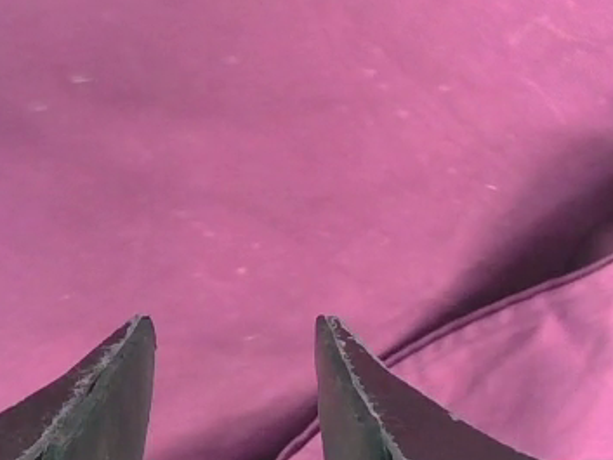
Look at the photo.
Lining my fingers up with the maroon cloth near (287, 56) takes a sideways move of 0.013 metres to the right.
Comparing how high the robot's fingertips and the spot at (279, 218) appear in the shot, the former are lower.
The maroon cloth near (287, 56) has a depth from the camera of 0.201 metres.
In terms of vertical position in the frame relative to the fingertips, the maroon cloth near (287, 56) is further up.
